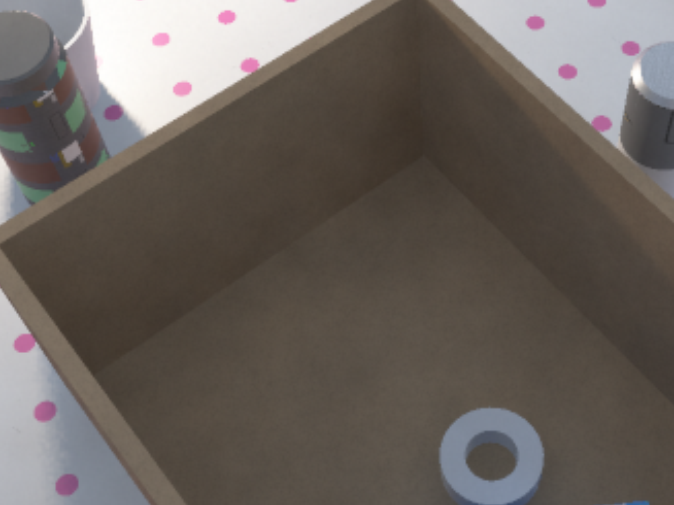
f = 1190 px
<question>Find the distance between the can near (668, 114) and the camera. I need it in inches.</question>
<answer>27.4 inches</answer>
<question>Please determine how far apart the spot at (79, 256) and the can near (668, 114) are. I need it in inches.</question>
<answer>13.9 inches</answer>
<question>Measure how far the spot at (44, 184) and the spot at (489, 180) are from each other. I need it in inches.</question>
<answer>11.7 inches</answer>
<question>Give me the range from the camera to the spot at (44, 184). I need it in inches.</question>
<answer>31.8 inches</answer>
